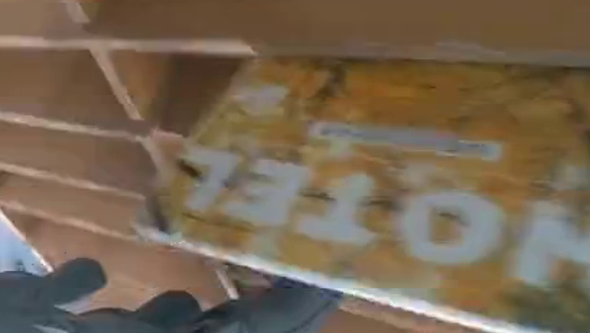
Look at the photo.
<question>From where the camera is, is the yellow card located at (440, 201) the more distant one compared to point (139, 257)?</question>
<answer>nope</answer>
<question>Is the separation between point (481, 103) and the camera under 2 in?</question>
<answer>nope</answer>
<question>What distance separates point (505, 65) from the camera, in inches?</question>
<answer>about 2.7 in</answer>
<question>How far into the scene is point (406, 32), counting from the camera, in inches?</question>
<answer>about 2.9 in</answer>
